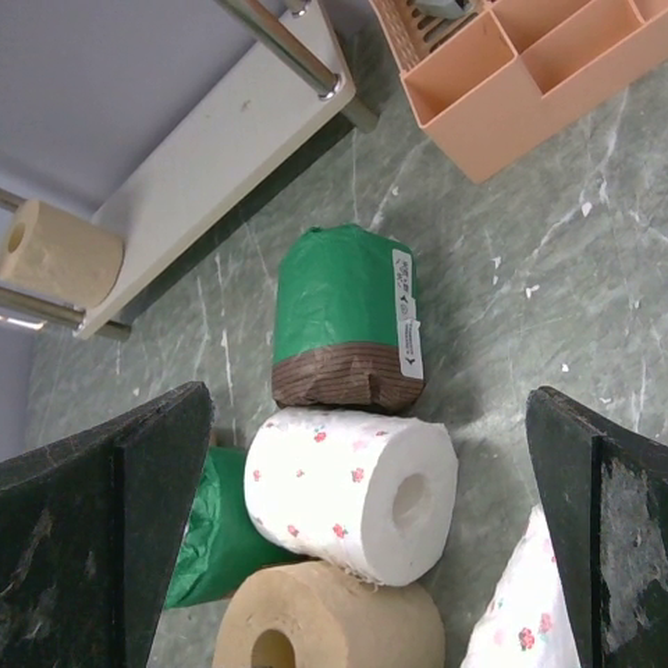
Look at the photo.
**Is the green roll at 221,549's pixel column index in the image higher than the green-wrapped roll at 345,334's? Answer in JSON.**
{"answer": "no"}

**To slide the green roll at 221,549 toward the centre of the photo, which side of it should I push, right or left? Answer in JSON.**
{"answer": "left"}

